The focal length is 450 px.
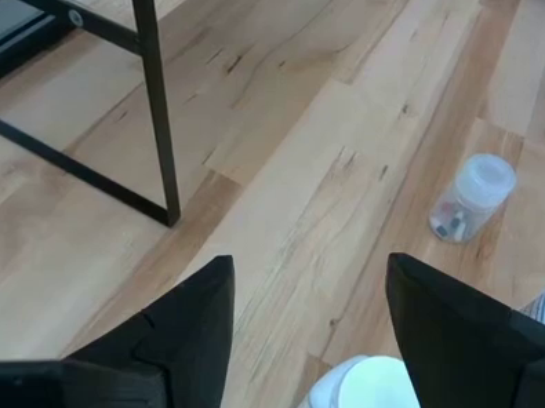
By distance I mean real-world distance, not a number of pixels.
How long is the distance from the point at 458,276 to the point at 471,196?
0.059m

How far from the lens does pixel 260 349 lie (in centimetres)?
26.4

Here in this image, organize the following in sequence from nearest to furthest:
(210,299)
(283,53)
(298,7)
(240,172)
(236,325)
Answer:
(210,299)
(236,325)
(240,172)
(283,53)
(298,7)

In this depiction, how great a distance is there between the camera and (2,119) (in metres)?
0.344

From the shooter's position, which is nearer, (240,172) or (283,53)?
(240,172)

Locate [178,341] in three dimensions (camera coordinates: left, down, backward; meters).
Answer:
(0.014, 0.020, -0.065)

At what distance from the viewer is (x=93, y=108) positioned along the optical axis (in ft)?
1.182

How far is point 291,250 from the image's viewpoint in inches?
11.97

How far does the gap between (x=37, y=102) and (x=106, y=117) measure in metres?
0.058

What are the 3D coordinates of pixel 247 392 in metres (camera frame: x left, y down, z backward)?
(0.014, 0.105, -0.250)

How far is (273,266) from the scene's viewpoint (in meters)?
0.296

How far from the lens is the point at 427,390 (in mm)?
86

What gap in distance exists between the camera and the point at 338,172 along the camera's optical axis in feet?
1.137

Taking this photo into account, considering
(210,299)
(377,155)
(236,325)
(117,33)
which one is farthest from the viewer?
(377,155)

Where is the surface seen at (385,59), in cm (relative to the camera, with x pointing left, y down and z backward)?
(-11.1, -14.1, -43.5)

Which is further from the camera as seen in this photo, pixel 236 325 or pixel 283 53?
pixel 283 53

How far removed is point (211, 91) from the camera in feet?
1.263

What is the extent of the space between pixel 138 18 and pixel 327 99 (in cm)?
24.0

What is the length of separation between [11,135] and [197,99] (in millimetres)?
146

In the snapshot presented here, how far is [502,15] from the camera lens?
50.3 centimetres

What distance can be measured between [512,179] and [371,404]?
0.180 meters

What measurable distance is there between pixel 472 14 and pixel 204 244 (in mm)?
414
